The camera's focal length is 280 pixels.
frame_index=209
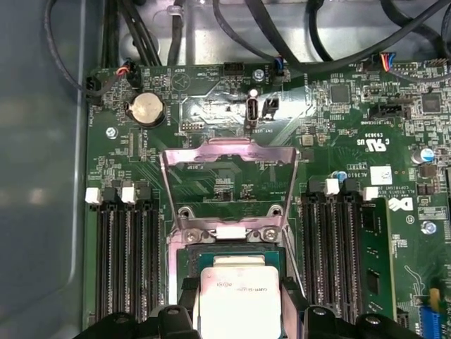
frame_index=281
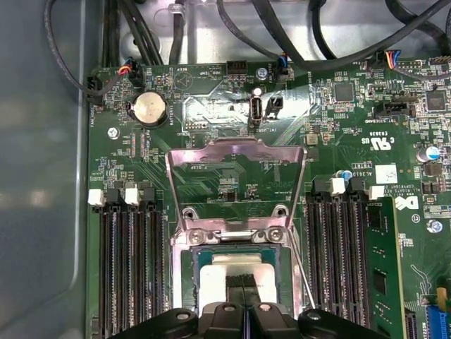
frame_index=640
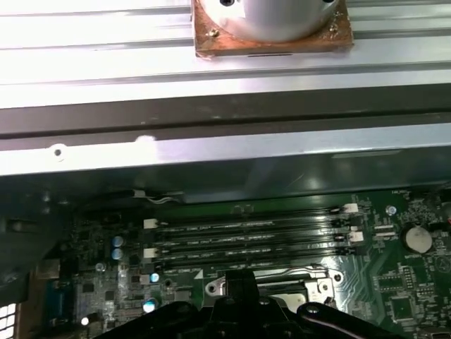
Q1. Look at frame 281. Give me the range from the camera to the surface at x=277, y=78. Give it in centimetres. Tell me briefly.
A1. Close to 17.8 cm.

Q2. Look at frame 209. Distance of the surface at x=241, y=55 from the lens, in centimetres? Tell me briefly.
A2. Close to 19.6 cm.

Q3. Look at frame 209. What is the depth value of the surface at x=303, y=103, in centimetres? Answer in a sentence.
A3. The surface at x=303, y=103 sits about 17.8 cm away.

